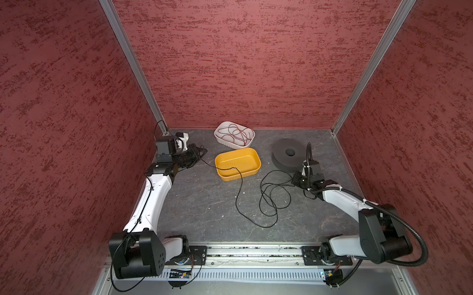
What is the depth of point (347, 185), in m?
0.99
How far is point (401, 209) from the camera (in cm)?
75.4
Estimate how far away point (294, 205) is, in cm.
90.7
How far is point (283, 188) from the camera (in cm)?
95.8
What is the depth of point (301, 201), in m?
0.92
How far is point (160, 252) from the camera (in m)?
0.44
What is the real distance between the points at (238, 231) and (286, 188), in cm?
33.3
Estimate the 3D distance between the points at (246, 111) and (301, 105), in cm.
34.4
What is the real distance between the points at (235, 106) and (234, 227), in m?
0.69
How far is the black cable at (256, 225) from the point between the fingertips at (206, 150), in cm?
42.0
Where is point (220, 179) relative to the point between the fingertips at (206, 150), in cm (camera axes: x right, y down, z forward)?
3.9, 16.3, 18.7
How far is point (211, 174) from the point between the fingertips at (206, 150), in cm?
26.2
